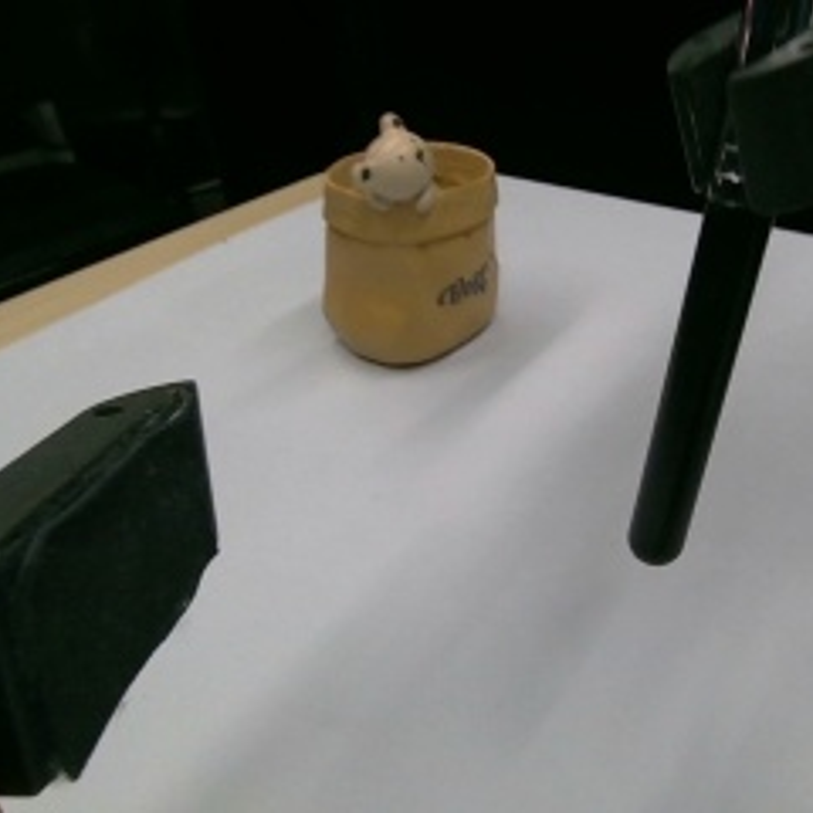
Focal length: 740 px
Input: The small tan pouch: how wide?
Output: My estimate is 74 millimetres.
